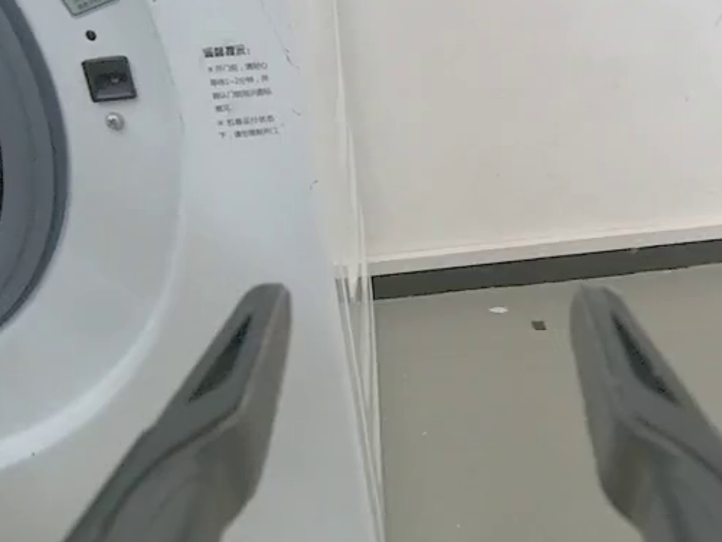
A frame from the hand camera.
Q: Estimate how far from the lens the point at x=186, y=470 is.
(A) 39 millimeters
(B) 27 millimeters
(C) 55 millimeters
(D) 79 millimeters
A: D
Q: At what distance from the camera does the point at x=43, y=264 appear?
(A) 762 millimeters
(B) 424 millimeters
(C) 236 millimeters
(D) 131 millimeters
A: B
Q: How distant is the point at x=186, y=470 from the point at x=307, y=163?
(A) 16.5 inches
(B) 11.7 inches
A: B
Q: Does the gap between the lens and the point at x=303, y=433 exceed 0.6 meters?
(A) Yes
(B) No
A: B
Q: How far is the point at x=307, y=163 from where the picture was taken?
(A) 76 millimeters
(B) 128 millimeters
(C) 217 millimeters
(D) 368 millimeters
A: D
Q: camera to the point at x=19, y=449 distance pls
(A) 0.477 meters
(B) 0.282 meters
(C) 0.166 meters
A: A
